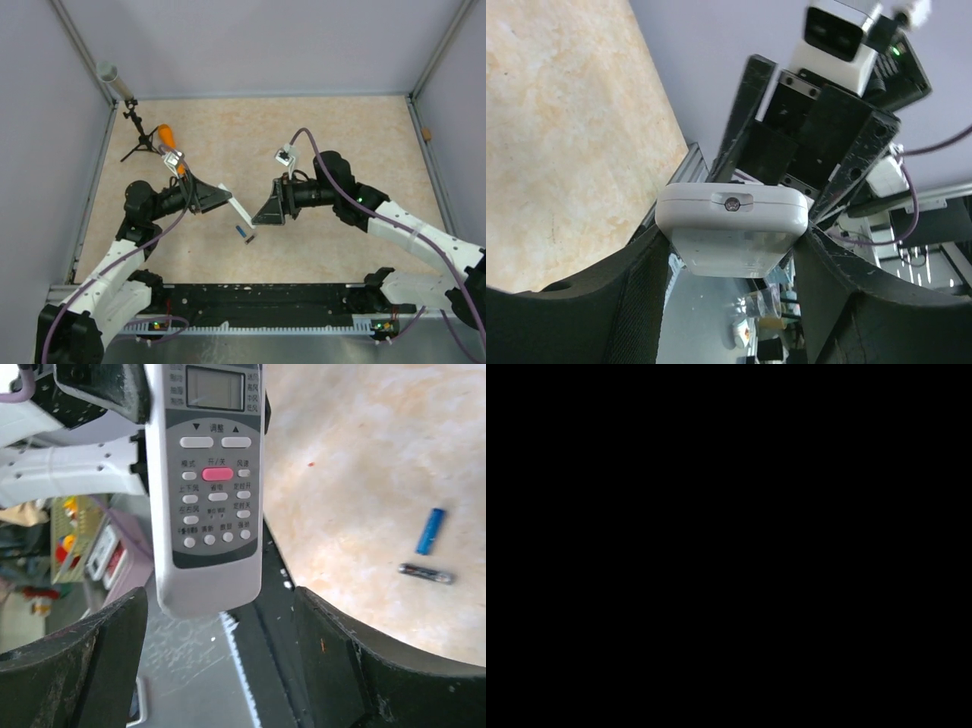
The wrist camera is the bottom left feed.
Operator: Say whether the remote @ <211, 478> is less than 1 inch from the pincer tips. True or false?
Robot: False
